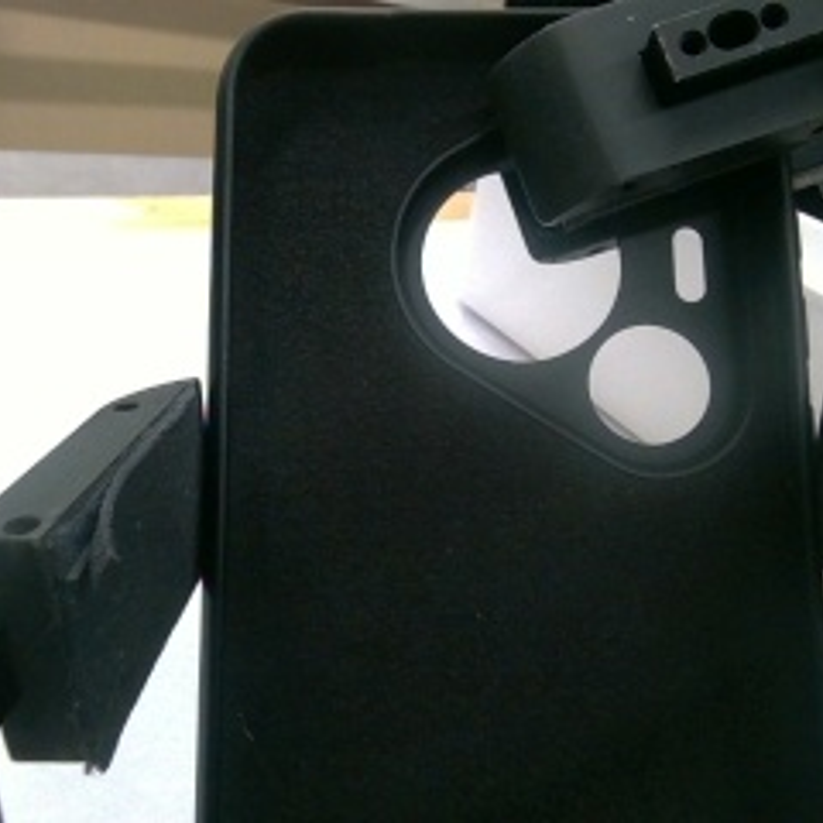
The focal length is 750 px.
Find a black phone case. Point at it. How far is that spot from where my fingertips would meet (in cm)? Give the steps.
Where the fingertips would meet: pixel (498, 425), depth ≈ 11.2 cm
Black phone case: pixel (516, 594), depth ≈ 8.6 cm
Forward = object depth − fingertip depth = 8.6 − 11.2 = -2.6 cm
Right of the fingertips ≈ 0.0 cm
Down from the fingertips ≈ 1.9 cm
Straight-line distance = √(forward² + right² + down²) = √((-2.6)² + 0.0² + 1.9²) = 3.2 cm
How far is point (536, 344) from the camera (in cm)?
35.4
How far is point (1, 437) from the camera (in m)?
0.239
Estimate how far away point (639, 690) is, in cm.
8.3
